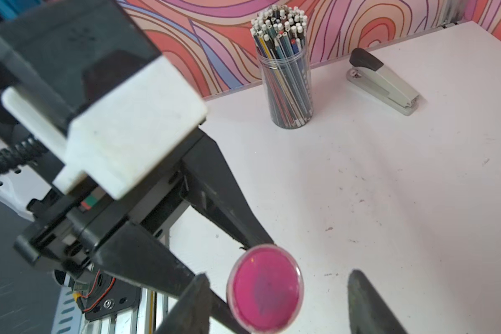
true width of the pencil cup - 7.6 centimetres
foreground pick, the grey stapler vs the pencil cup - the pencil cup
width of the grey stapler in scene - 5.4 centimetres
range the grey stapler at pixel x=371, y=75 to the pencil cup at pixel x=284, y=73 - 18.8 centimetres
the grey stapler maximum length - 14.4 centimetres
